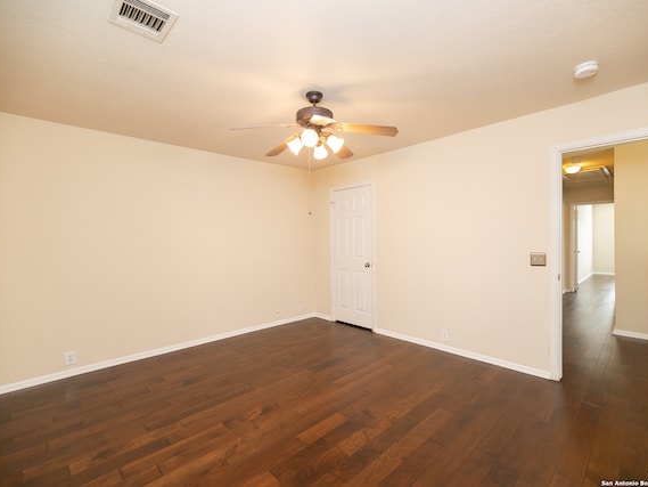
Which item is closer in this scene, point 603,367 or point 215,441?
point 215,441

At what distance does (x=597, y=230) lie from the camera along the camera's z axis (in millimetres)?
9865

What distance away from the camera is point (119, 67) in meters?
2.12

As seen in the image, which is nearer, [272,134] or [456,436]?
[456,436]

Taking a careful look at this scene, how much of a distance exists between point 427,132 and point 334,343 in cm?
285

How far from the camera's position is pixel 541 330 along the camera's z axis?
2.85 m

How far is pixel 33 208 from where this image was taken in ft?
9.89

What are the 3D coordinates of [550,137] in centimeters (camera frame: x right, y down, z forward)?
(216, -101, 277)

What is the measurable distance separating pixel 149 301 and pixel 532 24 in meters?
4.29

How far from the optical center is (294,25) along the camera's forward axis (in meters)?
1.68

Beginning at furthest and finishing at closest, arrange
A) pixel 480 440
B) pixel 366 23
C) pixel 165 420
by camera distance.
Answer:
1. pixel 165 420
2. pixel 480 440
3. pixel 366 23

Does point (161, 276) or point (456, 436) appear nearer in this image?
point (456, 436)

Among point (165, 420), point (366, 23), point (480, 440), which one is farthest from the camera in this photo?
point (165, 420)

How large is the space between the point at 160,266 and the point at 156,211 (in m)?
0.67

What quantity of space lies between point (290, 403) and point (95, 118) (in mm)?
3234

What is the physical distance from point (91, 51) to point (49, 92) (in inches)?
35.8

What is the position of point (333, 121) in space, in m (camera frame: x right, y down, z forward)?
(0.07, -0.91, 2.25)

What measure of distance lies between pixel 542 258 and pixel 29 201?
4.98 meters

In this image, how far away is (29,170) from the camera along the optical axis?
9.82ft

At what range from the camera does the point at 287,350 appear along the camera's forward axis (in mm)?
3746

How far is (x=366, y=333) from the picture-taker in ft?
14.2

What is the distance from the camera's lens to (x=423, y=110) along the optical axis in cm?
277

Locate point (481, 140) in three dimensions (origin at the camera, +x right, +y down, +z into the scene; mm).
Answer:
(1737, -1129, 3242)
